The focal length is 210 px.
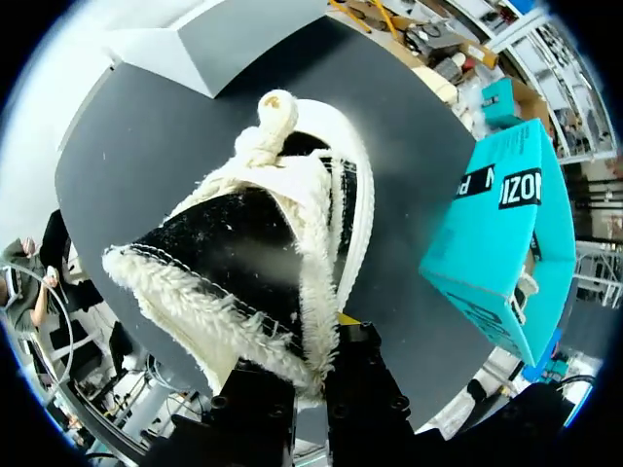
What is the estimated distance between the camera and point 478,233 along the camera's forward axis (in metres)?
0.182

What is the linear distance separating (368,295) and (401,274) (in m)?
0.054

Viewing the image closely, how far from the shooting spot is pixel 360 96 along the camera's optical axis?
24.9 centimetres

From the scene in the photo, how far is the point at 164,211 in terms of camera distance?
22.3cm

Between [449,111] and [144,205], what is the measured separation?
20.69 inches

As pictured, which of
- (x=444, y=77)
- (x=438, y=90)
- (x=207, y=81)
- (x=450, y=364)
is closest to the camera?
(x=207, y=81)

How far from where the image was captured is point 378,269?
256 millimetres

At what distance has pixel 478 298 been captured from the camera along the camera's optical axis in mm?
160

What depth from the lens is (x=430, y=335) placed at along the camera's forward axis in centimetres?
27.1

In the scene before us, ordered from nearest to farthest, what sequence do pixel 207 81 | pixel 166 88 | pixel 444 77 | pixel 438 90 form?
pixel 207 81 < pixel 166 88 < pixel 438 90 < pixel 444 77

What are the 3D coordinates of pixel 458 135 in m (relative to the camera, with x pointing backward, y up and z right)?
(-0.269, 0.170, 0.257)

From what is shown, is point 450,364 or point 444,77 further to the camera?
point 444,77

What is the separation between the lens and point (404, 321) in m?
0.263

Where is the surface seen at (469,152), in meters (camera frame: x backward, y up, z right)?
(-0.272, 0.143, 0.283)

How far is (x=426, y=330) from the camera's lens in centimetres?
26.9

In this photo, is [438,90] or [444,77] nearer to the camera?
[438,90]

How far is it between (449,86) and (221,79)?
1251mm

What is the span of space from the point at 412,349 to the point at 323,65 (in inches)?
18.59

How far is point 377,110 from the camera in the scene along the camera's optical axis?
252 millimetres

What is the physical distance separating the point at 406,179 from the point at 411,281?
0.471 ft

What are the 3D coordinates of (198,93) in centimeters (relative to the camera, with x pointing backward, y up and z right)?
(-22.1, 20.6, -17.2)

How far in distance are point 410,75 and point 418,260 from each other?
12.62 inches

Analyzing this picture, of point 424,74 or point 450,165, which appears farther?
point 424,74
